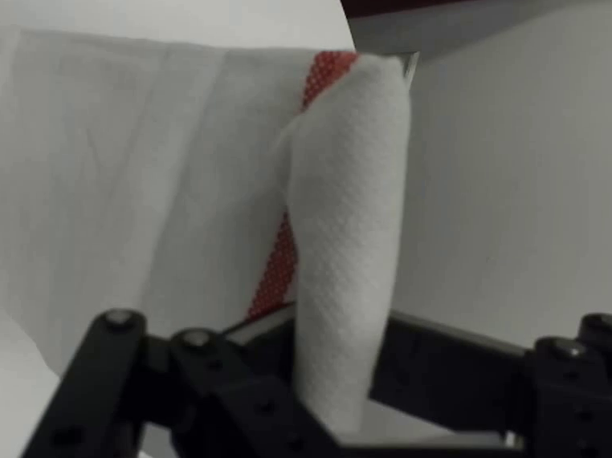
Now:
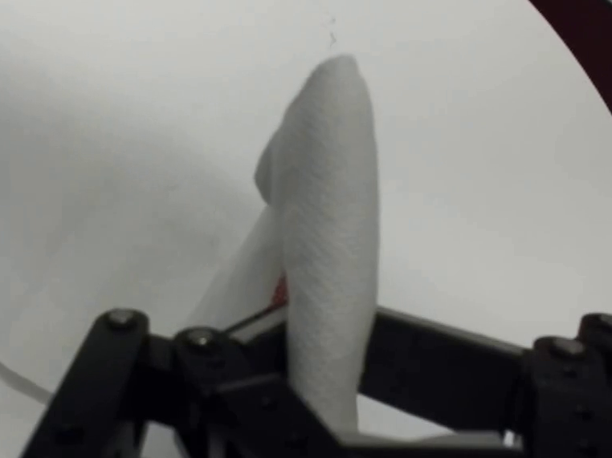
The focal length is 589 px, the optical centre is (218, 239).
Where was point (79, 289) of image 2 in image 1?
out of view
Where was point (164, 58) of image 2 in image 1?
out of view
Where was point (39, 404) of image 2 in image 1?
out of view
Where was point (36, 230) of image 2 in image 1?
out of view
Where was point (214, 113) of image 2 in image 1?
out of view
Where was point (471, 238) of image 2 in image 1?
[177, 33]
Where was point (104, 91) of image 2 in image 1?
out of view
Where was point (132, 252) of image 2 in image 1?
out of view
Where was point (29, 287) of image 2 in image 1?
out of view
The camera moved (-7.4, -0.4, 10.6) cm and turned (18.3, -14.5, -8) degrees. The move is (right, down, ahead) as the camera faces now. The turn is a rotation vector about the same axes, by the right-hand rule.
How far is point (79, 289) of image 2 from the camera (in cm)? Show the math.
In image 1: out of view, so can't triangulate
Depth by eye ≈ 35.1 cm
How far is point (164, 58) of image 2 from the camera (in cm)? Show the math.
In image 1: out of view, so can't triangulate
Depth by eye ≈ 37.1 cm
